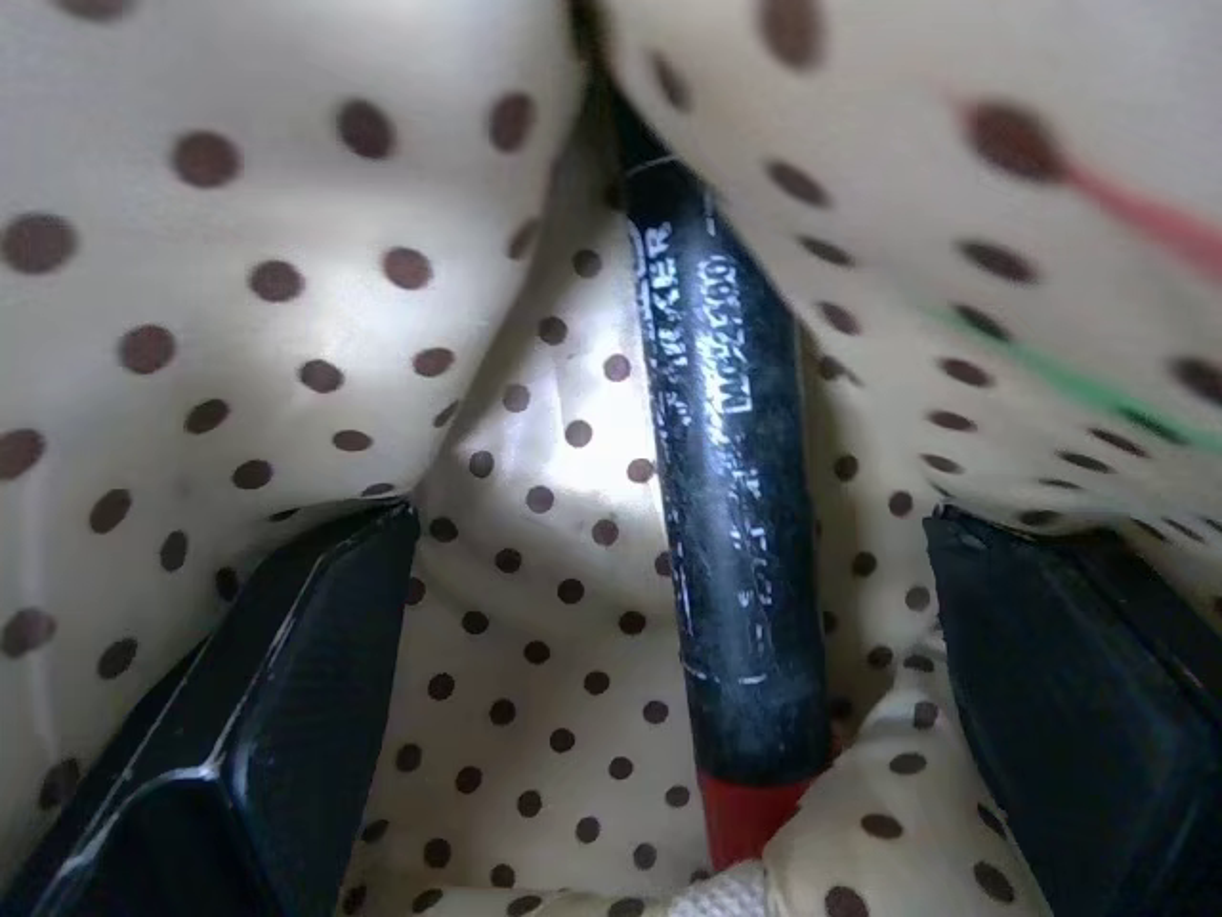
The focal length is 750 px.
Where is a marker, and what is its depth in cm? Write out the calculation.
Position in the image: (736, 535)
Opposite edges: (661, 488), (805, 470)
Apparent span = √((805 − 661)² + (488 − 470)²) = 145 px
Actual span ≈ 1.7 cm
Distance from the camera = focal length × actual span / apparent span = 750 × 1.7 / 145 = 8.8 cm
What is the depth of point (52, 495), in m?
0.06
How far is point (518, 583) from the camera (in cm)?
10.7
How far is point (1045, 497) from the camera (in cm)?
7.3
